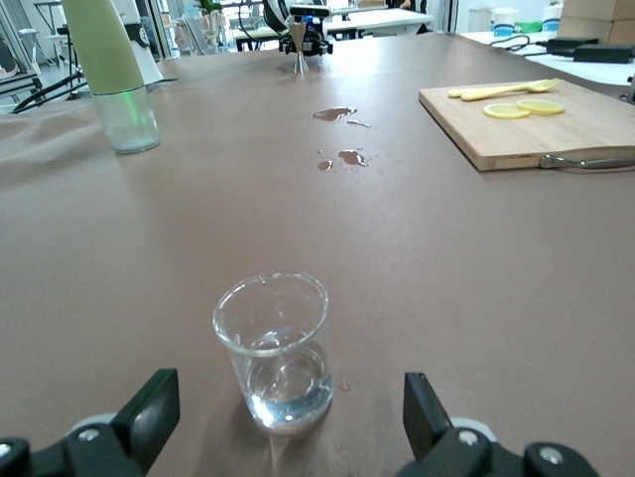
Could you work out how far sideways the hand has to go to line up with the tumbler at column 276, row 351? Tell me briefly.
0.4 inches to the left, approximately.
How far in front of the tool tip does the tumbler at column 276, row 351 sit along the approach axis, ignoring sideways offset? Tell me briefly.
Around 0.7 inches to go.
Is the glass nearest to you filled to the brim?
No, it is only partly filled.
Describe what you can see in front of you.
A clear glass with some water in it stands on a brown tabletop between my gripper's fingers, and there are small puddles of liquid further back. A wooden board with lemon slices and a light yellow utensil is on the right, and a green and clear container is on the left. Another robot arm and some office furniture are visible in the background.
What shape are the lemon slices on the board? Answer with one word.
Round
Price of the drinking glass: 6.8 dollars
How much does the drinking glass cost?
6.8 dollars
